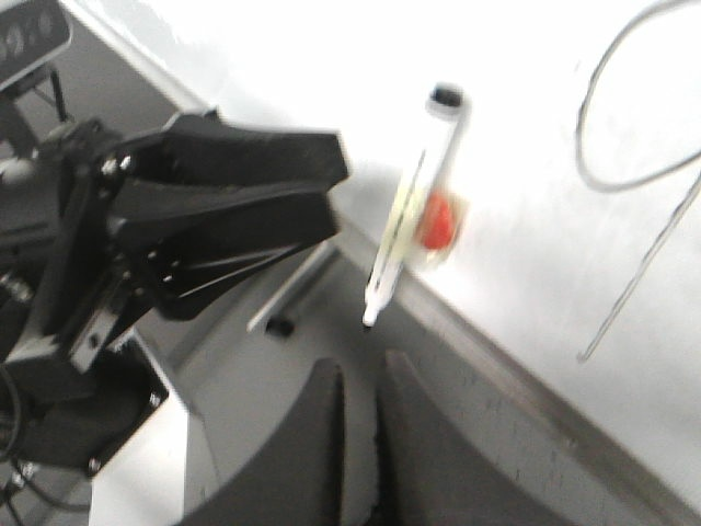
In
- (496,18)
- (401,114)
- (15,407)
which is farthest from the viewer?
(15,407)

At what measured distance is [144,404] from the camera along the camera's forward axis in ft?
1.50

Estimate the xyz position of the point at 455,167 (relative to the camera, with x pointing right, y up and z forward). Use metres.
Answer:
(0.047, 0.040, 0.254)

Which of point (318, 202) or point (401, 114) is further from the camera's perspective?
point (401, 114)

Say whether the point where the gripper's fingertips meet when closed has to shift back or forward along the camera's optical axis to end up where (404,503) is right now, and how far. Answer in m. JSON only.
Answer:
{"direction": "back", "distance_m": 0.052}

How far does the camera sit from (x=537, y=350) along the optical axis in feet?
0.80

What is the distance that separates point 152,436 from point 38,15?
355mm

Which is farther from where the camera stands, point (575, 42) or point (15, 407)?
point (15, 407)

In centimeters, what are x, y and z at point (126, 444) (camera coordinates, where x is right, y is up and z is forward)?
(-19.3, -16.3, 45.8)

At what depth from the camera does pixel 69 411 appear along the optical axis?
0.39 metres

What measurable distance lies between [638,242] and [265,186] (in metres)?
0.14

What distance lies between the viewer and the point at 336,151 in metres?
0.21

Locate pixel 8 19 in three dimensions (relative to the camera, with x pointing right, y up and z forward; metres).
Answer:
(-0.120, 0.080, 0.187)

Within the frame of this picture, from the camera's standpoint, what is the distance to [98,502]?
0.45m

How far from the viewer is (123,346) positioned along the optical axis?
0.48m

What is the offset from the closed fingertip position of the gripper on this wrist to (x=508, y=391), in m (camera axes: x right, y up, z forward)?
(0.073, -0.035, 0.140)

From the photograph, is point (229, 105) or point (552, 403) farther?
point (229, 105)

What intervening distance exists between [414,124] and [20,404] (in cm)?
30.4

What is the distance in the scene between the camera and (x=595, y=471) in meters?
0.23

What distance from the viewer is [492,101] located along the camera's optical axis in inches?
9.03

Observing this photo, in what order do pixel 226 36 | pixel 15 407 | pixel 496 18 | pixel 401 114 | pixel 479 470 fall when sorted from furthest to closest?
1. pixel 226 36
2. pixel 15 407
3. pixel 401 114
4. pixel 496 18
5. pixel 479 470

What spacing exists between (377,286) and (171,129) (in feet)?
0.41

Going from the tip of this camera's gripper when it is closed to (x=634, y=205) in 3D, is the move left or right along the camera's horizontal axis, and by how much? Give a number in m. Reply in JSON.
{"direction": "right", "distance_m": 0.101}

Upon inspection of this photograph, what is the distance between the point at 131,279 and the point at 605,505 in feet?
0.69

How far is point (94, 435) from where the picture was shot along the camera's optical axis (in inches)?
16.67

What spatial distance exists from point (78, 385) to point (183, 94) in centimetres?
33.8

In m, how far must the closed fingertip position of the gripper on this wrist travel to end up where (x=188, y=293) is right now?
0.10
